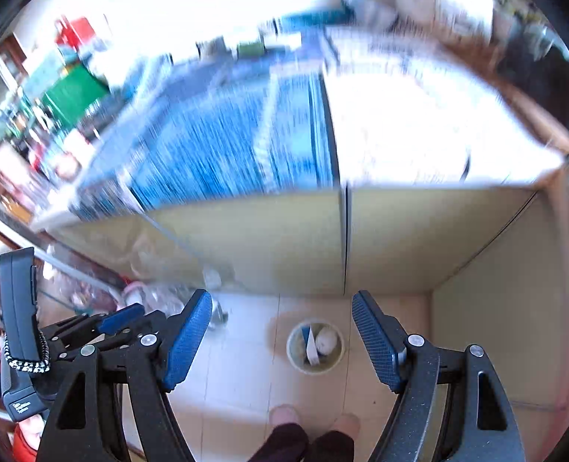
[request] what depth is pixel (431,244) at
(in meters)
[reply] 0.350 meters
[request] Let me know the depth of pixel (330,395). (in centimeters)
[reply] 67.4 centimeters
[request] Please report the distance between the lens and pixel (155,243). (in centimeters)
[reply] 48.4 centimeters
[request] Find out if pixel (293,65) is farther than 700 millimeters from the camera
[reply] no
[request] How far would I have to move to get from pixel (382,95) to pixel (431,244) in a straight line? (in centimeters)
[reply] 27.7 centimeters
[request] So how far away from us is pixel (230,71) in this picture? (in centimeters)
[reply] 33.6 centimeters
